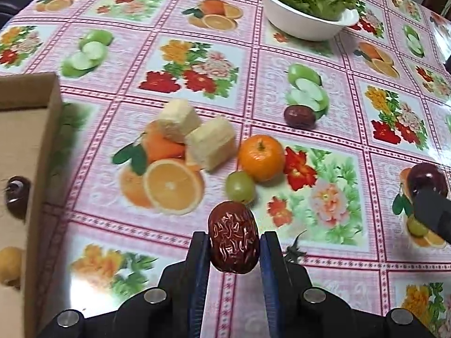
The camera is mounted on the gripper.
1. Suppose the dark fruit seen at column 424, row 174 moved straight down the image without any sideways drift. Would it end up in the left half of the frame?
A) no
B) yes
A) no
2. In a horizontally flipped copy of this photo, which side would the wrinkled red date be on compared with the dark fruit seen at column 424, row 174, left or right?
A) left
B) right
B) right
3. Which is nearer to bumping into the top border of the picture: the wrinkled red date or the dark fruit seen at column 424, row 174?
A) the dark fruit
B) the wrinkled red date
A) the dark fruit
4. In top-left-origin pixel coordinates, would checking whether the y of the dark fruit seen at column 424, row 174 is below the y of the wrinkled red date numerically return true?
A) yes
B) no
A) yes
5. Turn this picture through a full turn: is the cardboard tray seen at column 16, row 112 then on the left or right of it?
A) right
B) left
B) left
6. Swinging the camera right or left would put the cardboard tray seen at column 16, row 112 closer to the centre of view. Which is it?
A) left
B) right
A) left
